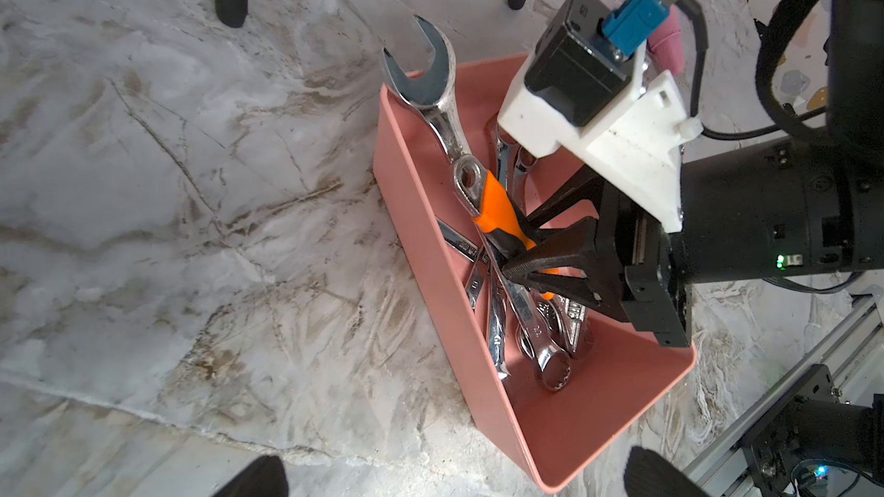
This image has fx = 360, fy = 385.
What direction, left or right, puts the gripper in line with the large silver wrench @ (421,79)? Left.
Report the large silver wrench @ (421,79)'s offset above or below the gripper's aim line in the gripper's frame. 8.8 cm up.
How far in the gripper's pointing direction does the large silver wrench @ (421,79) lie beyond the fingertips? 14.6 cm.
